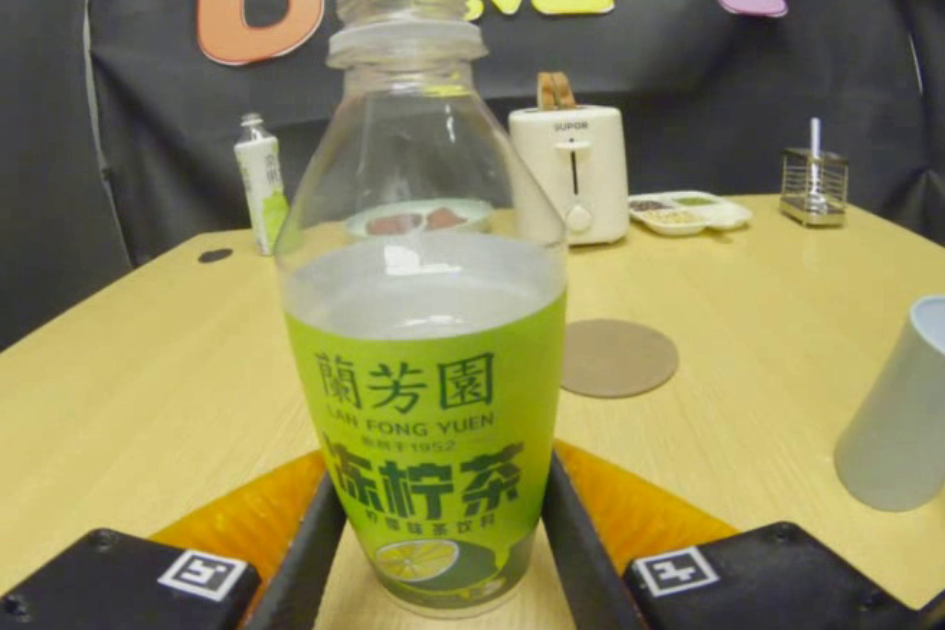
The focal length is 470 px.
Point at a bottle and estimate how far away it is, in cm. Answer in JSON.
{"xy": [424, 241], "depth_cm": 8.3}
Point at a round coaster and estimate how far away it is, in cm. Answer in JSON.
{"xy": [615, 352], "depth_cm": 27.8}
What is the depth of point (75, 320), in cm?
42.6
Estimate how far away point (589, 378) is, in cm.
25.4
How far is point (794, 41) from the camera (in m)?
0.593
